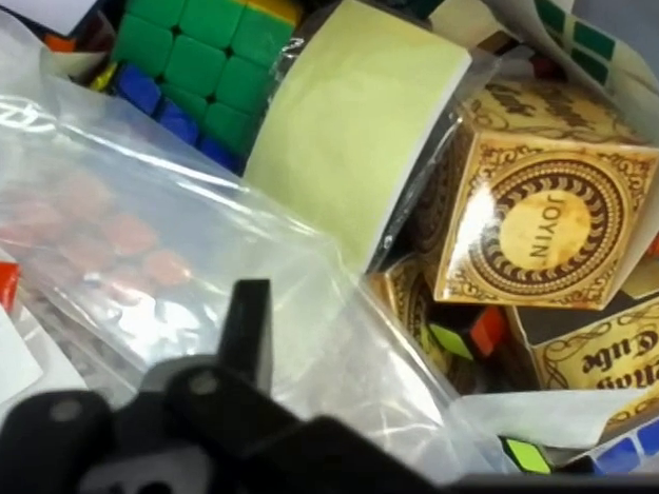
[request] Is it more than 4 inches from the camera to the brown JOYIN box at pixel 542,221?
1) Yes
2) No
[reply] 1) Yes
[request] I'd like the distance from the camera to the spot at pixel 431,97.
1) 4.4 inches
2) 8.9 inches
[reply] 2) 8.9 inches
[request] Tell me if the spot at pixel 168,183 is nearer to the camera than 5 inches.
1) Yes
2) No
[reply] 2) No
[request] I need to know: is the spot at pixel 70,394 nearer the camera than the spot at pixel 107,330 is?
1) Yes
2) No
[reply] 1) Yes
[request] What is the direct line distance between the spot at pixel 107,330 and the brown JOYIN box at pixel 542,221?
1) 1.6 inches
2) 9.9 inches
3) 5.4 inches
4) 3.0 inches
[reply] 3) 5.4 inches
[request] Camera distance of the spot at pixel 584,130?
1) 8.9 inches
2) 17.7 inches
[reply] 1) 8.9 inches
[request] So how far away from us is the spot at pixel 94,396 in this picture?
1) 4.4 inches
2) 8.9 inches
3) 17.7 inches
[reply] 1) 4.4 inches
